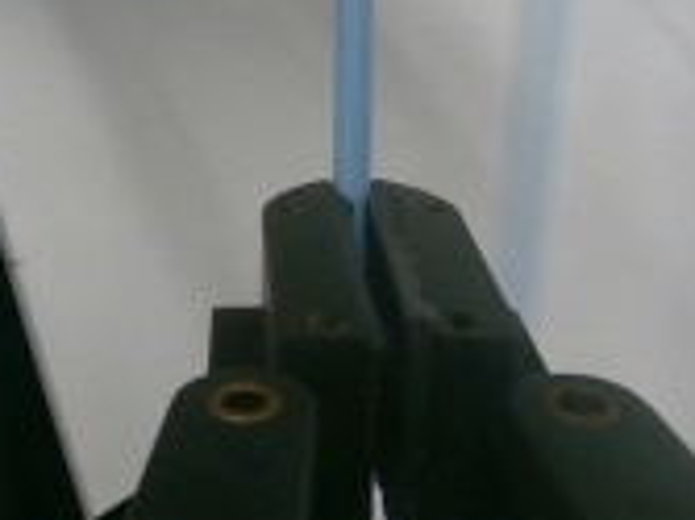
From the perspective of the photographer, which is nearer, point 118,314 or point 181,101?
point 118,314

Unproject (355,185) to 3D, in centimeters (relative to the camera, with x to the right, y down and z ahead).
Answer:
(0.1, -1.0, 11.8)

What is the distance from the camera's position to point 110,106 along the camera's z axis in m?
0.29

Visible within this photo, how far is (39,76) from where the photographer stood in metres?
0.30

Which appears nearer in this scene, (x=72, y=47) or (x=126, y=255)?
(x=126, y=255)

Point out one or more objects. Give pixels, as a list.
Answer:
- wire (351, 10)

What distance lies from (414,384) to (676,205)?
6.78 inches

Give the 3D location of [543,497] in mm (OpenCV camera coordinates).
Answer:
(14, 17, 68)

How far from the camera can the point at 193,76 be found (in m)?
0.28

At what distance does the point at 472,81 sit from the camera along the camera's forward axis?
25.9 cm

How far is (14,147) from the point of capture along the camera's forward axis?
0.29m

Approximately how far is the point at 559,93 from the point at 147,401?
0.14 m

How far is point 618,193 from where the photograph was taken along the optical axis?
0.779ft

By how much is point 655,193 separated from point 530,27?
61 mm

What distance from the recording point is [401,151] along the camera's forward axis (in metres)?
0.26

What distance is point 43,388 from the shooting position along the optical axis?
31.0 centimetres

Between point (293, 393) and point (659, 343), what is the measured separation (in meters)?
0.17

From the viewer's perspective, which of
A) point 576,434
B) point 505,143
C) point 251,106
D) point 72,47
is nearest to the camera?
point 576,434
